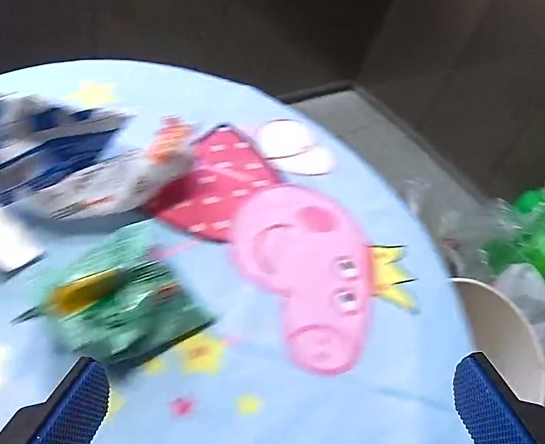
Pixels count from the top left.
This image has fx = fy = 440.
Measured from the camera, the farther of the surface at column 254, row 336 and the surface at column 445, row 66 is the surface at column 445, row 66.
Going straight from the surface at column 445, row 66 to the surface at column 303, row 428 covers 135.4 centimeters.
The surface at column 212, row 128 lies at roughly 38.2 centimeters from the camera.
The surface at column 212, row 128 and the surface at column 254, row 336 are 19.9 centimeters apart.
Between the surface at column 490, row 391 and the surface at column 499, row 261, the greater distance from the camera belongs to the surface at column 499, row 261.
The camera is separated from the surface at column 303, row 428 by 23.3 centimeters.
